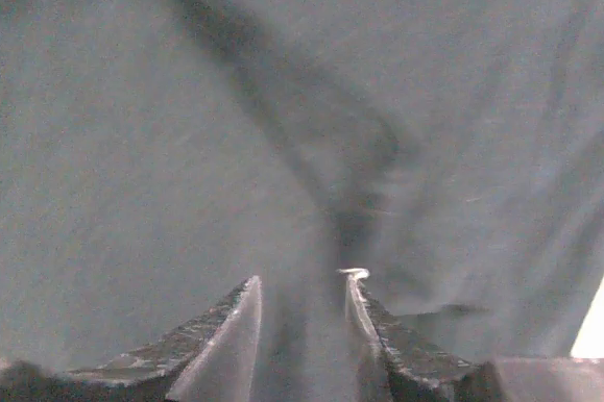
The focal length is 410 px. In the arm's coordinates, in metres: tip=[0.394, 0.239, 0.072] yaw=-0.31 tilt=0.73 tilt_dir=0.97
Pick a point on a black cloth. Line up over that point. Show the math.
Black cloth: pixel (176, 146)
Going straight down, the gripper lands at: (279, 256)
Error right in the image ≈ -0.045 m
Error up in the image ≈ 0.053 m
Image right, in the arm's axes = (cos(yaw), sin(yaw)) = (cos(-0.31), sin(-0.31)) = (0.952, -0.305)
Image up, in the arm's axes = (-sin(yaw), cos(yaw)) = (0.305, 0.952)
Move = error right · image right + error up · image up = -0.045 · (0.952, -0.305) + 0.053 · (0.305, 0.952) = (-0.027, 0.064) m
Target = tip + move = (0.394, 0.239) + (-0.027, 0.064) = (0.367, 0.303) m
Distance to move = √((-0.027)² + 0.064²) = 0.069 m
Lined up before the move (within 0.02 m)? 0.069 ≥ 0.02, so no
